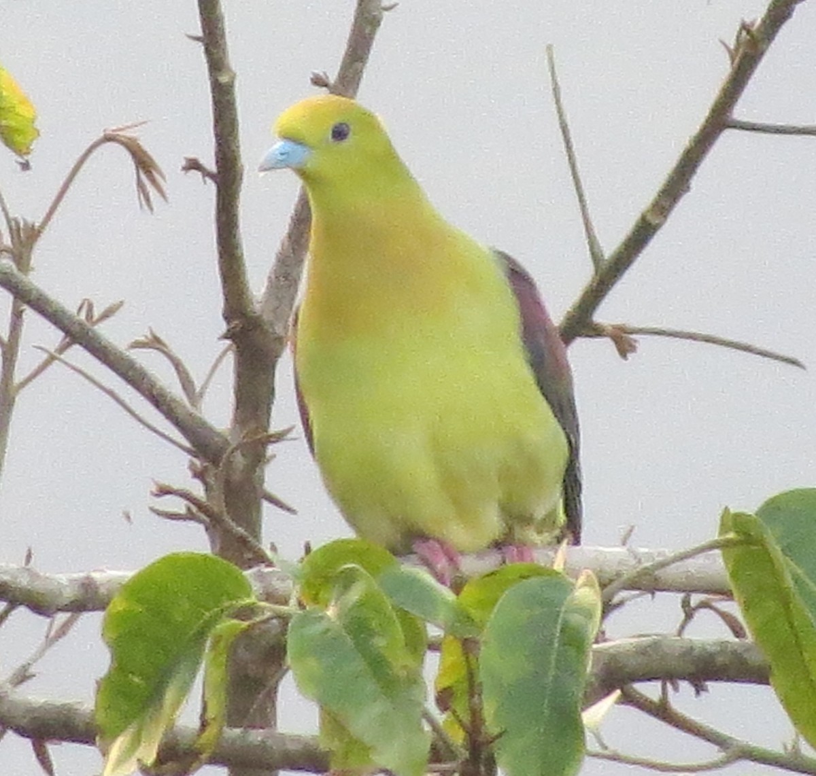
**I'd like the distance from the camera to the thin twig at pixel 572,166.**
1.041 meters

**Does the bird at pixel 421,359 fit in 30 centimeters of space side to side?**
yes

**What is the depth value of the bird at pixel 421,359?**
1.095 meters

